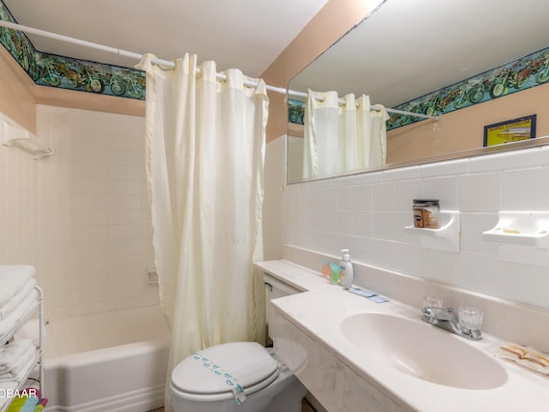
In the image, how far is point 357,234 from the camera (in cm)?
123

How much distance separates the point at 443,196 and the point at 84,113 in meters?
2.49

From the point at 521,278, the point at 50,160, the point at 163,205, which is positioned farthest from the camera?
the point at 50,160

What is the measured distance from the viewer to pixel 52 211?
6.58 ft

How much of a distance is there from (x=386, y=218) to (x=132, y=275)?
2.08 metres

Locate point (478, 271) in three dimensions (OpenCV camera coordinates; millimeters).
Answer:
(590, 190, 795)

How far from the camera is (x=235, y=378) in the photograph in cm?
108

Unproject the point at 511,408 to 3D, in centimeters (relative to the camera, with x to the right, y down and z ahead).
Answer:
(41, 35, 47)

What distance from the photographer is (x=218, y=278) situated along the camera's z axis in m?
1.57

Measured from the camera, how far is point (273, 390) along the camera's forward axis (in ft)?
3.72

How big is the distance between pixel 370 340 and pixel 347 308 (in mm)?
114

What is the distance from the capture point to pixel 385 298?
1031 millimetres

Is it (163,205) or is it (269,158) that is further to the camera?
(269,158)

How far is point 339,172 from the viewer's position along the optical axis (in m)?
1.40

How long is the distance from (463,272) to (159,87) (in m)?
1.59

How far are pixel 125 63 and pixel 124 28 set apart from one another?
1.55 feet

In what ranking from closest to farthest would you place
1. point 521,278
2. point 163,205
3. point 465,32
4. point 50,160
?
point 521,278
point 465,32
point 163,205
point 50,160

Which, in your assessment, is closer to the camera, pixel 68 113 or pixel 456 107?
pixel 456 107

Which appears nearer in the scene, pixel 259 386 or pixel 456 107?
pixel 456 107

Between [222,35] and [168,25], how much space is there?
335mm

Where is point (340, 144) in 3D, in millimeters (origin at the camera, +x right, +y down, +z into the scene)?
(350, -331, 1448)

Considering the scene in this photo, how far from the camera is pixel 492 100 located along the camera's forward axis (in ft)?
2.65

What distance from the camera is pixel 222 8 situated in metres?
1.53
